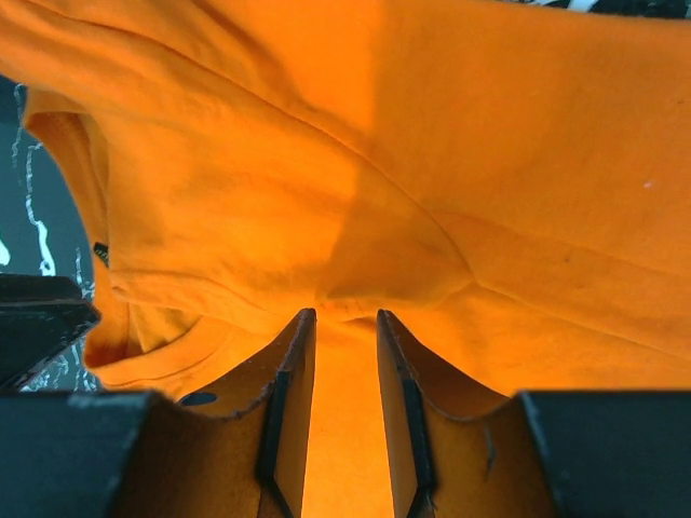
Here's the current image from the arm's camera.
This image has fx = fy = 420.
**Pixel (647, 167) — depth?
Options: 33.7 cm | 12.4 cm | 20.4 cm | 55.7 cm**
12.4 cm

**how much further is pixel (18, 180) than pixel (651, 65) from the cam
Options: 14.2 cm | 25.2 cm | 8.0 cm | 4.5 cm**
14.2 cm

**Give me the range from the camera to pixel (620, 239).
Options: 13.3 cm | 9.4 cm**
13.3 cm

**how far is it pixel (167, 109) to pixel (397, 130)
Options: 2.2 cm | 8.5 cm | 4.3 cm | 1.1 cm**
8.5 cm

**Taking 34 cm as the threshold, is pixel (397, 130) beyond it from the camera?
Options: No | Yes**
No

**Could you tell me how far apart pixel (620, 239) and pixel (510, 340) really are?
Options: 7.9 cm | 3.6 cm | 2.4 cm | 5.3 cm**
5.3 cm

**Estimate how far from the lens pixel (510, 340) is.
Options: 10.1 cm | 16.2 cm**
16.2 cm

